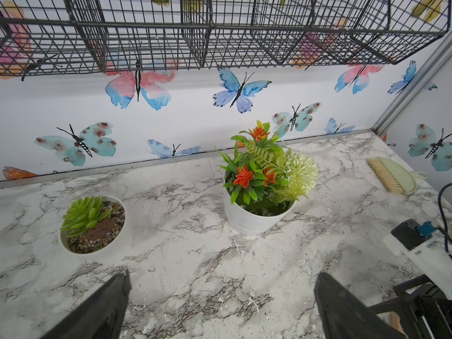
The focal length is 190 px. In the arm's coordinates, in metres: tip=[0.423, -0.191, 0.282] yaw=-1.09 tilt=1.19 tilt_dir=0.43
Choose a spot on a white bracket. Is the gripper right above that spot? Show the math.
White bracket: at (427, 257)
Spot straight below the gripper: (196, 327)
Error right in the image: about 0.289 m
Error up in the image: about 0.059 m
Image right, in the arm's axes = (cos(yaw), sin(yaw)) = (cos(-1.09), sin(-1.09)) = (0.462, -0.887)
Image up, in the arm's axes = (-sin(yaw), cos(yaw)) = (0.887, 0.462)
Move = error right * image right + error up * image up = 0.289 * (0.462, -0.887) + 0.059 * (0.887, 0.462) = (0.186, -0.229) m
New position = tip + move = (0.423, -0.191) + (0.186, -0.229) = (0.609, -0.420) m
Length of the move = sqrt(0.186^2 + (-0.229)^2) = 0.295 m
Lined up (within 0.02 m)? 0.295 >= 0.02, so no
